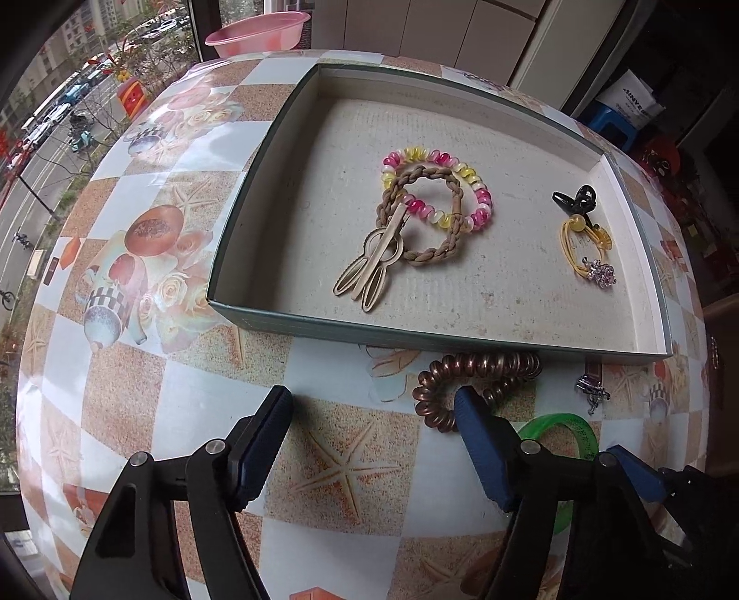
Where in the image can you see a beige clip? column 364, row 276
Depth-wise, the spot at column 400, row 193 or the spot at column 380, row 416: which comes first? Tell me briefly. The closer one is the spot at column 380, row 416.
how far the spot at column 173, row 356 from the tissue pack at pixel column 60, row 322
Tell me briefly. I don't see any tissue pack in this image.
depth of the spot at column 524, row 346
Tell me briefly. 0.105 m or so.
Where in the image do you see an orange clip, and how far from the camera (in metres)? This image doesn't seem to have an orange clip in it.
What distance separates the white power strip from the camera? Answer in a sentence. I can't answer that: there isn't a white power strip in the photo.
